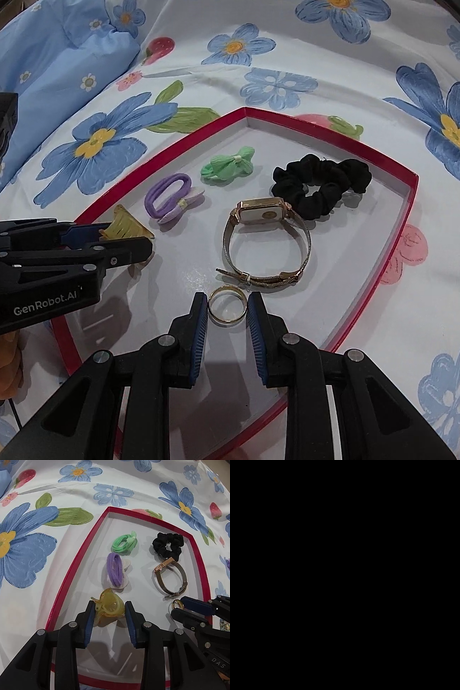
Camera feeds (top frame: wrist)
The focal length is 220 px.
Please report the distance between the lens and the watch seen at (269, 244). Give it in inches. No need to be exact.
6in.
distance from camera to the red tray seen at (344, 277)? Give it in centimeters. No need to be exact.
12cm.
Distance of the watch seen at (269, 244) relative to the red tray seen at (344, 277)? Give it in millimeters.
57mm.
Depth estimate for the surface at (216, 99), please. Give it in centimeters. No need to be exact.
29cm.
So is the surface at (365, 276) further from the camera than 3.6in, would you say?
Yes.
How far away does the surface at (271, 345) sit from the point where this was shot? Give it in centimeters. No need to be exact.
7cm.
